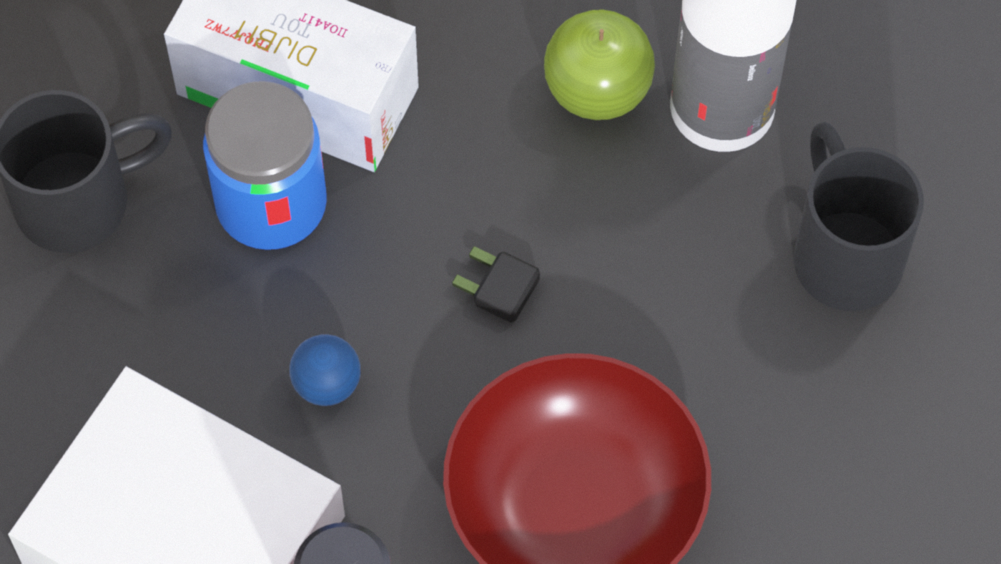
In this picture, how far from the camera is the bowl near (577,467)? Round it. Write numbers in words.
one hundred sixty-four centimetres
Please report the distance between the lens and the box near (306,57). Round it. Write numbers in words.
one hundred sixty-eight centimetres
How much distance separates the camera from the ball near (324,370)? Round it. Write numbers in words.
one hundred sixty-three centimetres
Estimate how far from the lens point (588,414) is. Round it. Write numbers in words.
one hundred sixty-five centimetres
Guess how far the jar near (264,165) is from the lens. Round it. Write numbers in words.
one hundred sixty-two centimetres
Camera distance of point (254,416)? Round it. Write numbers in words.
one hundred sixty-six centimetres
